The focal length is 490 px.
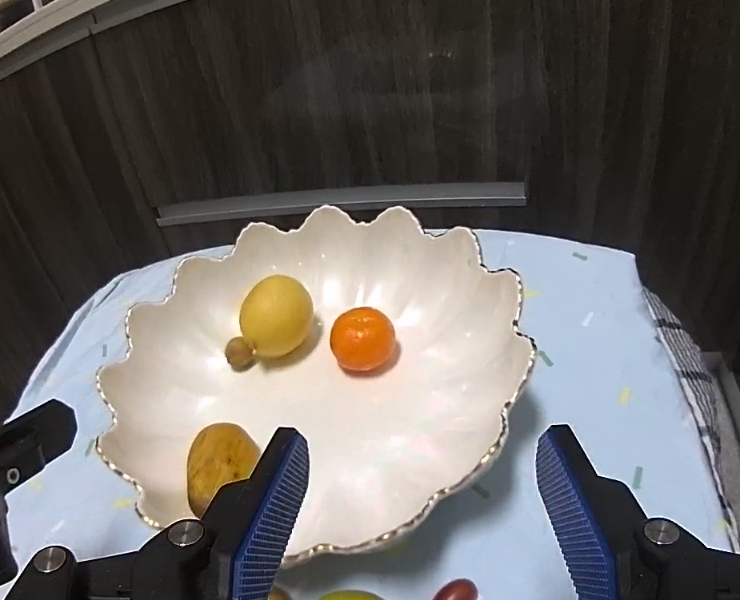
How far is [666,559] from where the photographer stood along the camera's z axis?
6.1 cm

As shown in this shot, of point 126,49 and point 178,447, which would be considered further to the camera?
point 126,49

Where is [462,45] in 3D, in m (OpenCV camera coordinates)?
(0.101, -0.296, 0.513)

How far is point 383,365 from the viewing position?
346mm

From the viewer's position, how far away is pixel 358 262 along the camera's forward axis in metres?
0.392

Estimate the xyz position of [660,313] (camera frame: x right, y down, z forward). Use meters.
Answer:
(0.227, 0.010, 0.341)

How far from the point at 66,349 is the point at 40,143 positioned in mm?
505

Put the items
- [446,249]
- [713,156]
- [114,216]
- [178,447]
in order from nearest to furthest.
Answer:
[178,447] → [446,249] → [713,156] → [114,216]

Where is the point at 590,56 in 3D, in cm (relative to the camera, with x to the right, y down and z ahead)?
(25.1, -28.8, 48.5)

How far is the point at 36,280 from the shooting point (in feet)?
2.909

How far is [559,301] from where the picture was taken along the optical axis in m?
0.364

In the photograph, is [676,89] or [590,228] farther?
[590,228]

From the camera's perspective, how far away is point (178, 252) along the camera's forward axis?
806 millimetres

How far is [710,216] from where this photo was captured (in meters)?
0.576

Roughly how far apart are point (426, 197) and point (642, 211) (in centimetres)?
30.3

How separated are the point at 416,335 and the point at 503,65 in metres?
0.362

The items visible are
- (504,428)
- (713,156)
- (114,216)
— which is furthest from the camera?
(114,216)

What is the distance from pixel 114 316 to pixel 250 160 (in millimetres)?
317

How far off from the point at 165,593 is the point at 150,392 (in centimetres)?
28.8

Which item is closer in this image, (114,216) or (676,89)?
(676,89)

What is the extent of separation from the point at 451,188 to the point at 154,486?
0.521 m

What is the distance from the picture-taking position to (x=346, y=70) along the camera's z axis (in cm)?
56.0

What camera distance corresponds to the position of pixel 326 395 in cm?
33.5
